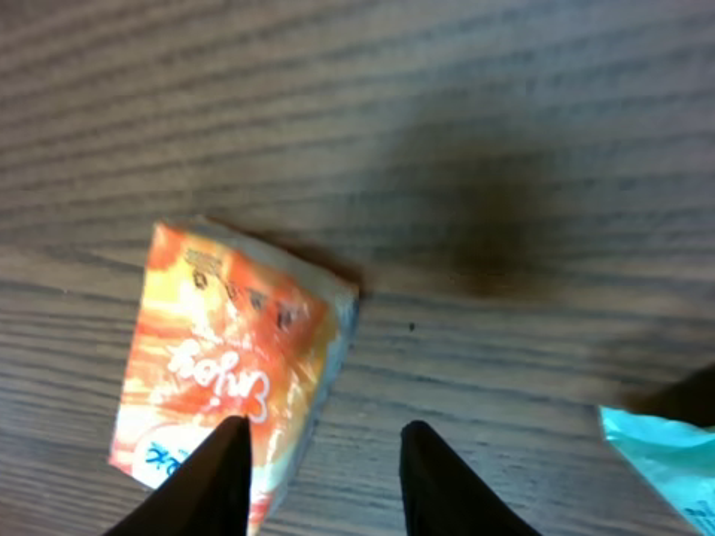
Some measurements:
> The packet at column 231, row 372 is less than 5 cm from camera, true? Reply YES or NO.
NO
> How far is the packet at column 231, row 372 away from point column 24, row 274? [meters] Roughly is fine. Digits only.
0.10
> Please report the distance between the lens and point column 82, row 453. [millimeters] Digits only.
169
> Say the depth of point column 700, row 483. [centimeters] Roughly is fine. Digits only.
10
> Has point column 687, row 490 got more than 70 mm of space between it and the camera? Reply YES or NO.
YES
